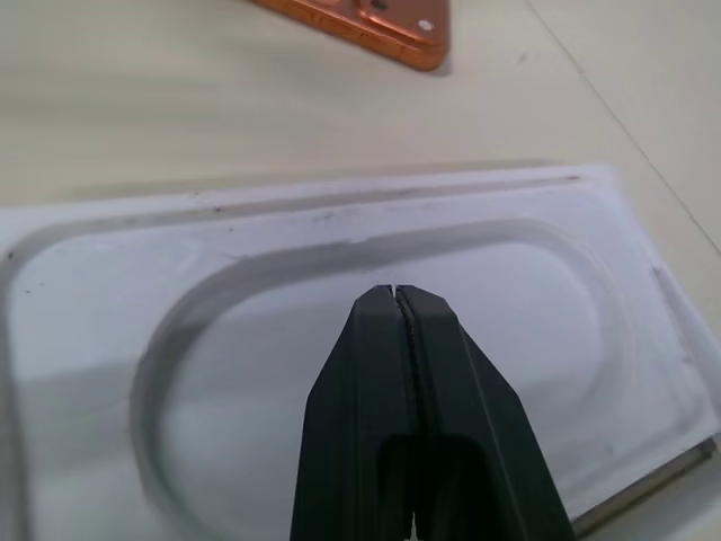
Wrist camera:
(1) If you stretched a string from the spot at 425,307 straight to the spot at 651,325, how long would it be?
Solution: about 8.9 cm
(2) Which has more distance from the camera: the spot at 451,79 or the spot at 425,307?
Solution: the spot at 451,79
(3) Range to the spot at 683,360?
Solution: about 12.6 cm
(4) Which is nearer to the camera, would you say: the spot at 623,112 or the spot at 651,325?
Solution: the spot at 651,325
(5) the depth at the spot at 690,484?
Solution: about 10.8 cm
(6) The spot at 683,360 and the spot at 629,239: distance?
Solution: about 4.1 cm
